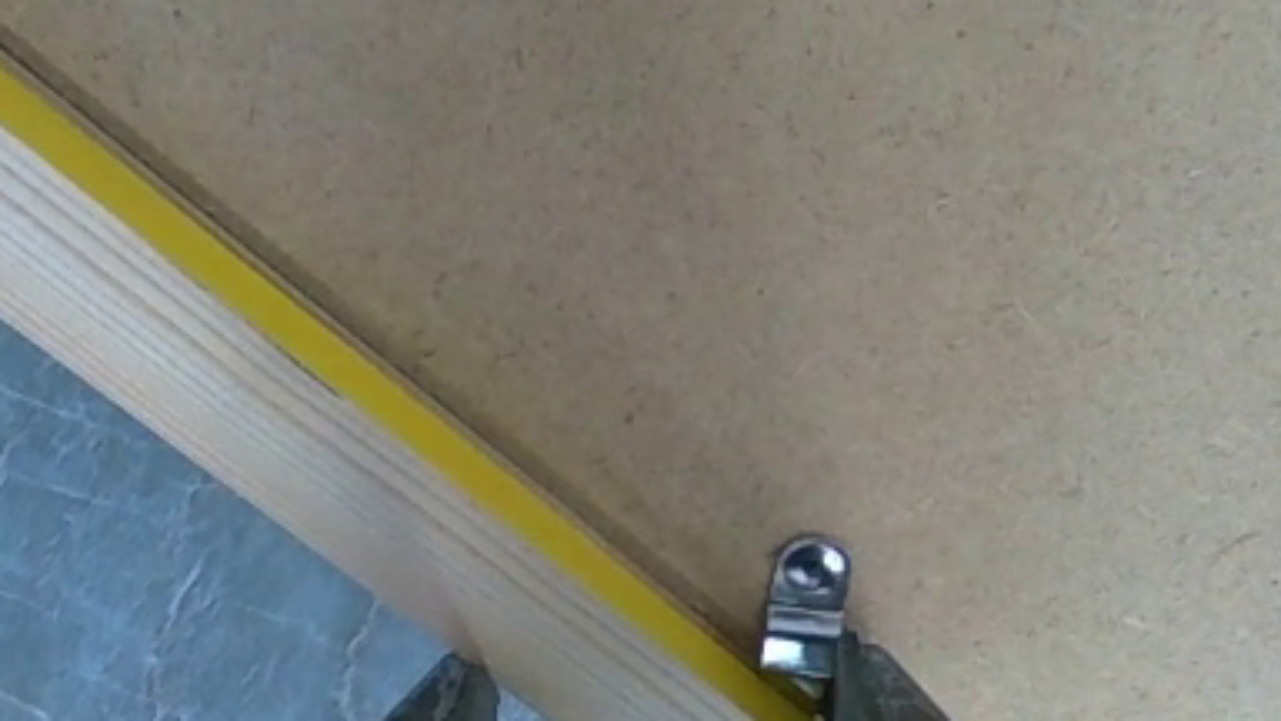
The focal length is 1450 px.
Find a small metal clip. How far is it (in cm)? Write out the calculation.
Location: (805, 612)
Edge pixels: (795, 684), (818, 536)
Size in the image = sqrt((818 - 795)^2 + (684 - 536)^2) = 150 px
True size ≈ 1.6 cm
Depth = focal length * true size / size in the image = 1450 * 1.6 / 150 = 15.5 cm
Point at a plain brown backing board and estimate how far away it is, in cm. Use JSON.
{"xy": [1259, 168], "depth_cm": 12.9}
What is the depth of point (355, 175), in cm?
13.3
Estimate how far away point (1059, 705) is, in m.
0.15
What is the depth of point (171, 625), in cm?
16.6
